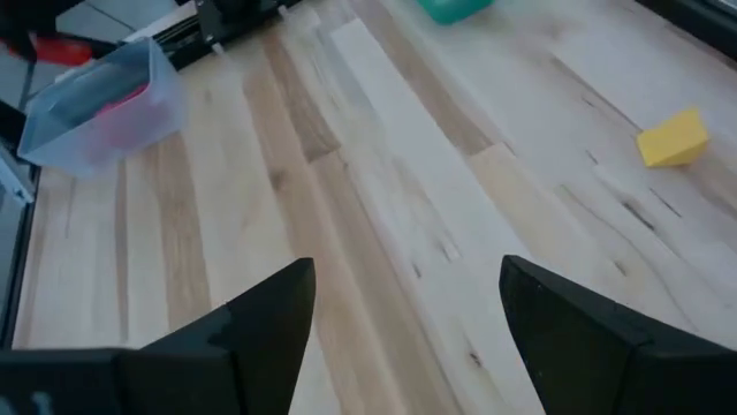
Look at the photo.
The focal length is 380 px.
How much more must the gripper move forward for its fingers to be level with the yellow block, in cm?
17.4 centimetres
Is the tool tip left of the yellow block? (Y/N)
Y
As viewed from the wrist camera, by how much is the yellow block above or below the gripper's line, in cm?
0.5 centimetres up
